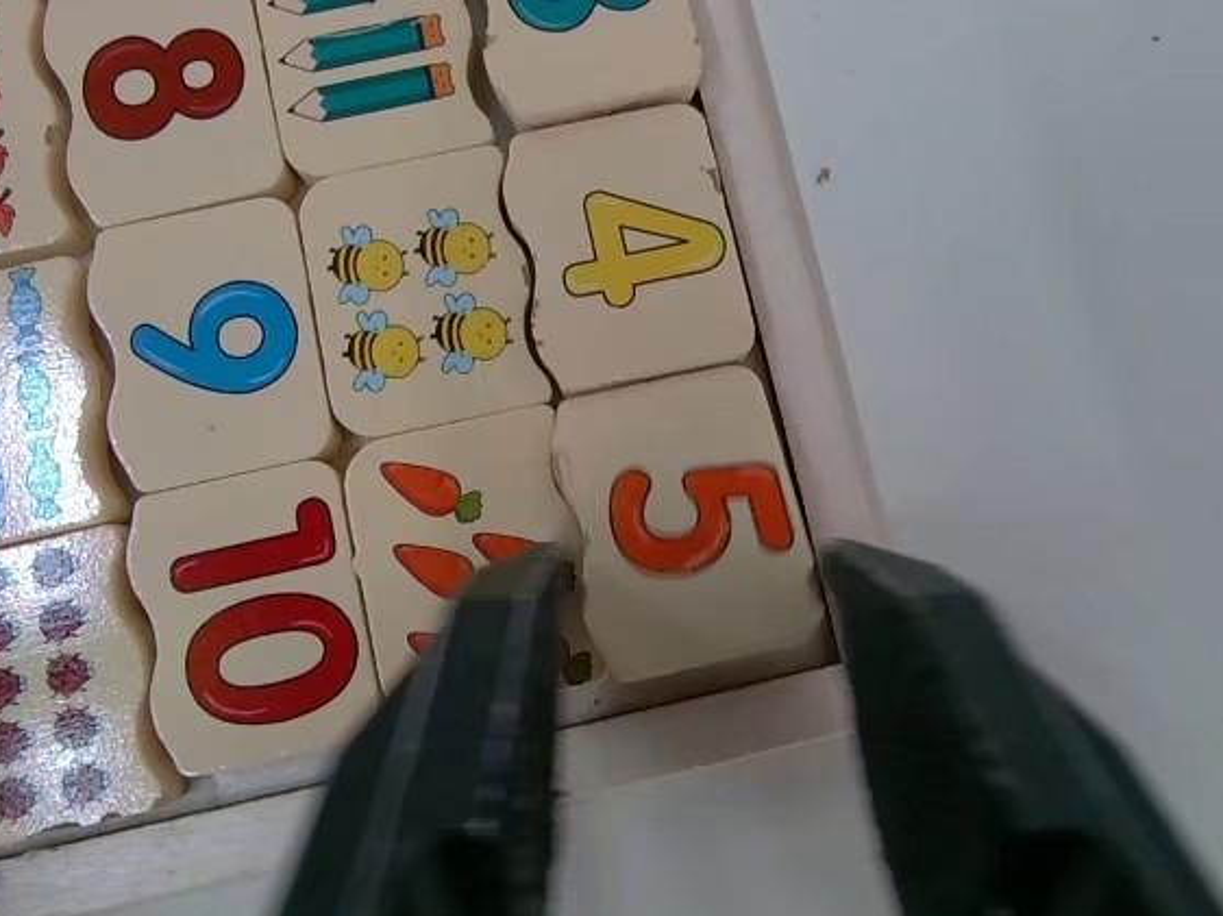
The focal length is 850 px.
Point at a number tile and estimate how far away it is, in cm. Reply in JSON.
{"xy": [671, 468], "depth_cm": 10.4}
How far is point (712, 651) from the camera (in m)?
0.102
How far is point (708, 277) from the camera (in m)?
0.109
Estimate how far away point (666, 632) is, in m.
0.102
